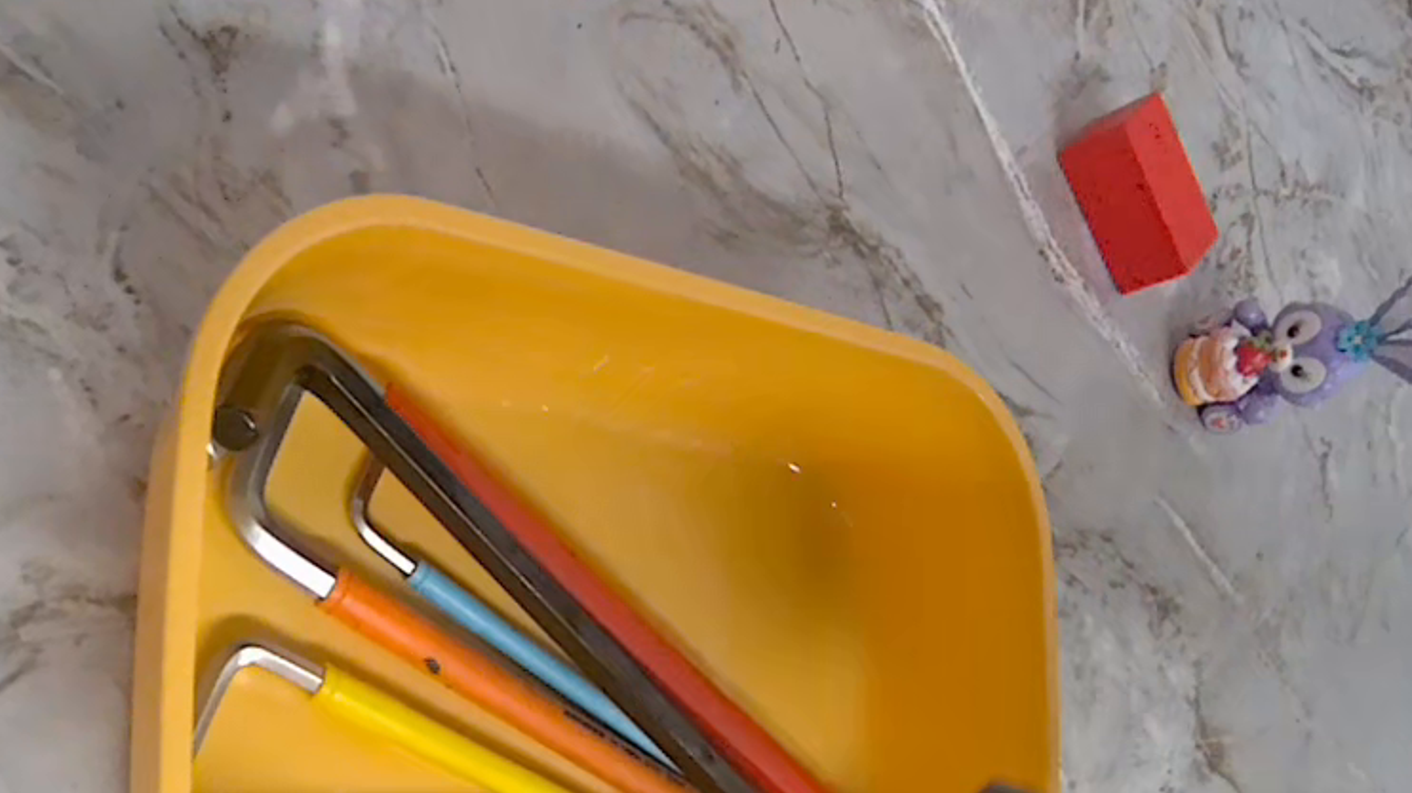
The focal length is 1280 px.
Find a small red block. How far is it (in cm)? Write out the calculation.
Pixel: (1138, 189)
Endpoints: (1105, 118), (1177, 279)
Span in the image = √((1177 − 1105)² + (279 − 118)²) = 176 px
True span ≈ 6.1 cm
Depth = focal length × true span / span in the image = 1280 × 6.1 / 176 = 44.4 cm
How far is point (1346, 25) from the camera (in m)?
0.60
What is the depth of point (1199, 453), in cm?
50.7
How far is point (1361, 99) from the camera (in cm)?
60.5
